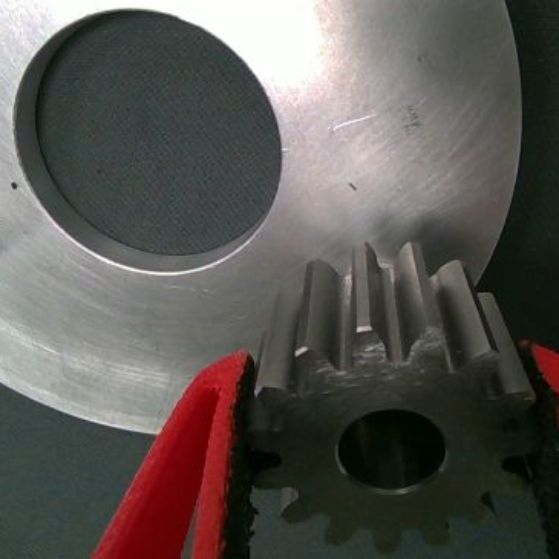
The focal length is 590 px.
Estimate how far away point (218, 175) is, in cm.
11.1
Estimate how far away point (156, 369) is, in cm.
12.2
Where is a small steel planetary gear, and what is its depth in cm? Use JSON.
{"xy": [394, 392], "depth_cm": 7.7}
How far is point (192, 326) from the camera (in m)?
0.118
